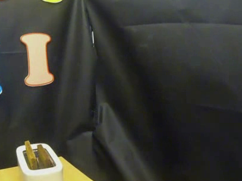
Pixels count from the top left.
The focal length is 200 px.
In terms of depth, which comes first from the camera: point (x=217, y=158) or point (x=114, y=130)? point (x=217, y=158)
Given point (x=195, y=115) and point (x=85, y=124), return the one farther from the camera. point (x=85, y=124)
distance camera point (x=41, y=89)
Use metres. 0.913 metres
